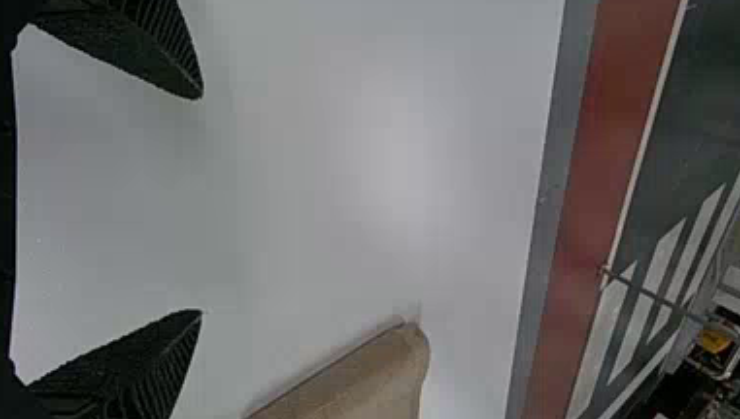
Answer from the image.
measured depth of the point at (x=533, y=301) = 2.68 m
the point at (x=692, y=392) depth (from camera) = 6.86 m
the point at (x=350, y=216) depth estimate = 0.31 m
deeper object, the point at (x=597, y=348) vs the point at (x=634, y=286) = the point at (x=597, y=348)
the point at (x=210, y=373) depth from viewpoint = 0.29 m
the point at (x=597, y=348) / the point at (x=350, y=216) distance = 4.52 m
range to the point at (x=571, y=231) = 2.59 m
